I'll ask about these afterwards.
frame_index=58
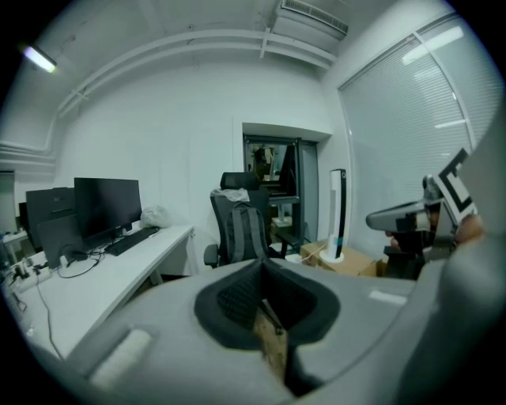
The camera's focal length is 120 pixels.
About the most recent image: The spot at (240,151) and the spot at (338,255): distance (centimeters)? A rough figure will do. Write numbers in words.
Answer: one hundred fifty-five centimetres
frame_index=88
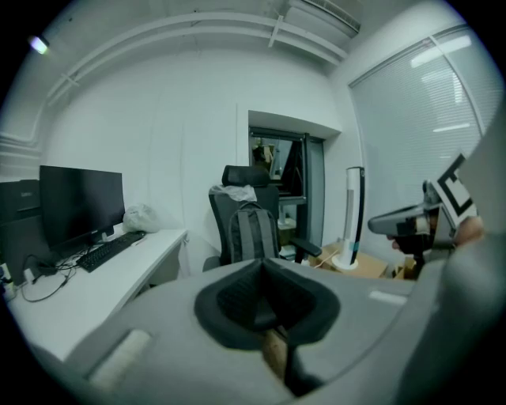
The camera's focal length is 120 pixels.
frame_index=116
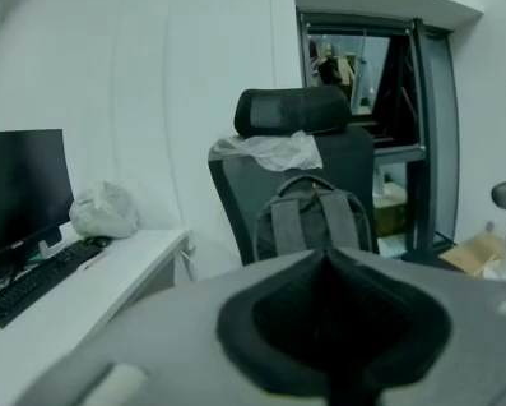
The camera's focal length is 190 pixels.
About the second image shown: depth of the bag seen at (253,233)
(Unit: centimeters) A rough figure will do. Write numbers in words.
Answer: sixty-five centimetres
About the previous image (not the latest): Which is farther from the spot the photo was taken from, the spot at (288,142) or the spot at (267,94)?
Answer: the spot at (288,142)
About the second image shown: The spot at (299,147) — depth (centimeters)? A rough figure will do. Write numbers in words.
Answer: one hundred fifty-eight centimetres
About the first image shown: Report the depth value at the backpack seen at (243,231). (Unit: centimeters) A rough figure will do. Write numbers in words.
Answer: eighty-four centimetres
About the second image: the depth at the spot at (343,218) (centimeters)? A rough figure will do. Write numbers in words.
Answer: one hundred forty-five centimetres
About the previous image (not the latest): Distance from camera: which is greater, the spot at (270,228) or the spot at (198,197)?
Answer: the spot at (198,197)
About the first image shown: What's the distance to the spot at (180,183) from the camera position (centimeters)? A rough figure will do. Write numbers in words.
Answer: one hundred twenty-two centimetres
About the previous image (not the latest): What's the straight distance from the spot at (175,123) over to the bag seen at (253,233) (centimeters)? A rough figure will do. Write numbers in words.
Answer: one hundred twenty-six centimetres
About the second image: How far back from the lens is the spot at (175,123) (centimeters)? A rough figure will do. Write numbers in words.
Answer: ninety-one centimetres
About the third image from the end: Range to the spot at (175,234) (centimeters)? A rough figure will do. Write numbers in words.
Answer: ninety-seven centimetres
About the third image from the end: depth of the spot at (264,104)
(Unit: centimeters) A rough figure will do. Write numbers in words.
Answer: one hundred twenty-five centimetres
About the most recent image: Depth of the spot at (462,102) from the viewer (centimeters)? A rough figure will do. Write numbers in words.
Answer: seventy-three centimetres
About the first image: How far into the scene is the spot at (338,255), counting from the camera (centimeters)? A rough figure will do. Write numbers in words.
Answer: one hundred five centimetres
